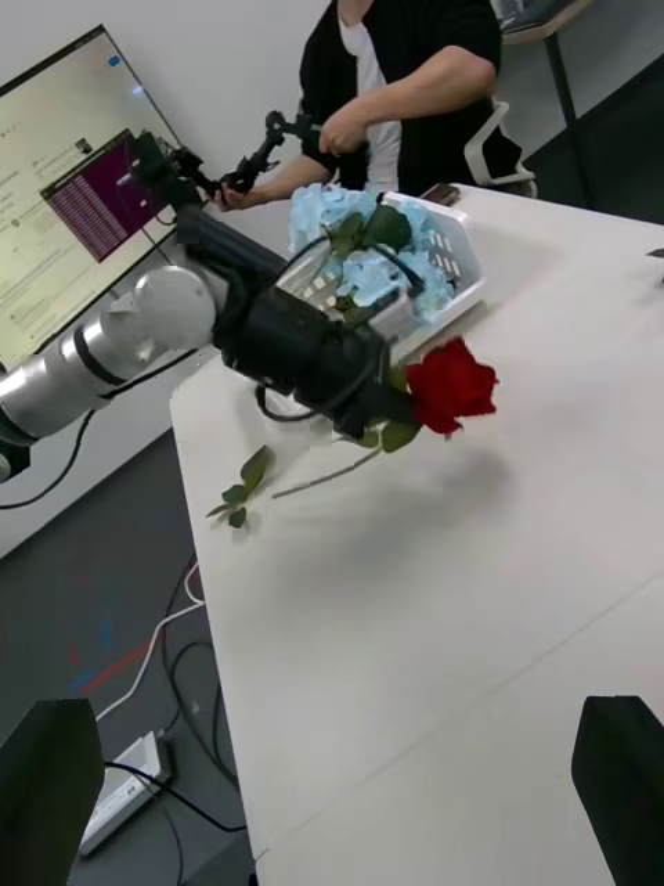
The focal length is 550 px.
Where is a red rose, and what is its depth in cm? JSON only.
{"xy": [450, 382], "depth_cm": 49.7}
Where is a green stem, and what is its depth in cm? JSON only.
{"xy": [338, 475], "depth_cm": 68.1}
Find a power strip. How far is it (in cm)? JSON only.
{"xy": [118, 798], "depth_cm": 140.5}
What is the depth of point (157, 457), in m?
2.661
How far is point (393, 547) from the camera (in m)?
0.562
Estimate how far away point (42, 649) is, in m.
2.131
